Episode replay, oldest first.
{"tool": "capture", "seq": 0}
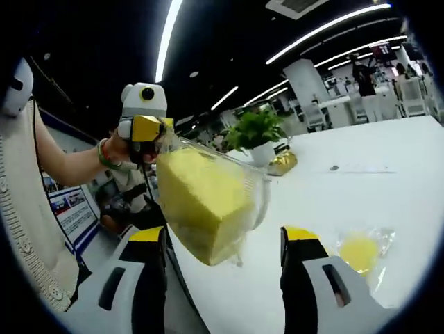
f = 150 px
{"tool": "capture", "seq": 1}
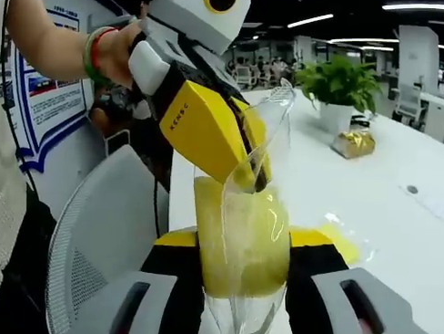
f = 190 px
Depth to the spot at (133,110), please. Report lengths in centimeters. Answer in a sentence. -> The distance from the camera to the spot at (133,110) is 110.6 cm.
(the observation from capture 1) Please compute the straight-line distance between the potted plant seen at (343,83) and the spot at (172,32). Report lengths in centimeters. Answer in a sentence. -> The direct distance between the potted plant seen at (343,83) and the spot at (172,32) works out to 68.4 cm.
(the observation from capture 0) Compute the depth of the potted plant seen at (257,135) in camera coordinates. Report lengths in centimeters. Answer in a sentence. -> The camera is separated from the potted plant seen at (257,135) by 77.2 cm.
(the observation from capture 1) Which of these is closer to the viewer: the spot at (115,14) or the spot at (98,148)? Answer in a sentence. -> From the camera's viewpoint, the closer of the spot at (115,14) and the spot at (98,148) is the spot at (98,148).
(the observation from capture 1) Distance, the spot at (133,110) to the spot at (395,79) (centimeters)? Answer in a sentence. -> The direct distance between the spot at (133,110) and the spot at (395,79) works out to 527.1 cm.
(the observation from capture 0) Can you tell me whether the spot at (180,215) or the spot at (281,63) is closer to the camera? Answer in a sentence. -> Comparing the spot at (180,215) and the spot at (281,63), the smaller distance from the camera belongs to the spot at (180,215).
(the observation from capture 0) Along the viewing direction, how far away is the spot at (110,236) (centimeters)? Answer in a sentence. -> The range from the camera to the spot at (110,236) is 143.5 cm.
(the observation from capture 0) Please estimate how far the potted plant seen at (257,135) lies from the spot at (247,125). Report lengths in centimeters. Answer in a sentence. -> The distance from the potted plant seen at (257,135) to the spot at (247,125) is 7.9 cm.
